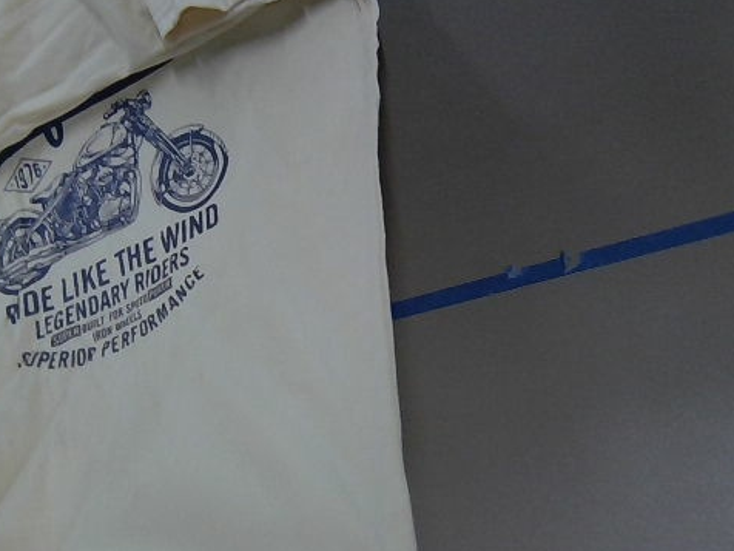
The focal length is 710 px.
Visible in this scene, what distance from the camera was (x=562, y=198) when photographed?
38.5 cm

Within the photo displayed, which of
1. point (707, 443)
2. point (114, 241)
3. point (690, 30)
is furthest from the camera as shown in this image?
point (114, 241)

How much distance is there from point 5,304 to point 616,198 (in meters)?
0.37

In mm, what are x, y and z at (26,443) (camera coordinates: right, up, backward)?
(-202, -100, -419)

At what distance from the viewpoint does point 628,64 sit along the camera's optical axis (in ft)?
1.23

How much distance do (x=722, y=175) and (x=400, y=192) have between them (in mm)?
165

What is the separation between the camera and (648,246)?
35.4 cm

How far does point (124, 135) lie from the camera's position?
16.67 inches

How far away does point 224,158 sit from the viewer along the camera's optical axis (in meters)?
0.41

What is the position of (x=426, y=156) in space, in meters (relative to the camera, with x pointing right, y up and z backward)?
(0.033, 0.066, -0.397)

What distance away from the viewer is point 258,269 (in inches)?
15.42

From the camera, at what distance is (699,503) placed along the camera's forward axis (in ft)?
1.12

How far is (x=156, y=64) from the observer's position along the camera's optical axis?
0.42 meters

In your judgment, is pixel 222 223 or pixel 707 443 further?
pixel 222 223

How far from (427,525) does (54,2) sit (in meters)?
0.37

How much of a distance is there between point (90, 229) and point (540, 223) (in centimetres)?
26.4

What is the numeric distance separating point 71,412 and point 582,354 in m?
0.29

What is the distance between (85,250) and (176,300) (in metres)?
0.07

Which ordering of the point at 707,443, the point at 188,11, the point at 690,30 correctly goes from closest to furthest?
the point at 707,443 < the point at 690,30 < the point at 188,11

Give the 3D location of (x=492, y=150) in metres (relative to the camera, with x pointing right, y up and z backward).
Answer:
(0.068, 0.068, -0.391)

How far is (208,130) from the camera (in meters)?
0.41

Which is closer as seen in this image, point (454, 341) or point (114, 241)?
point (454, 341)

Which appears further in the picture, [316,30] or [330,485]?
[316,30]
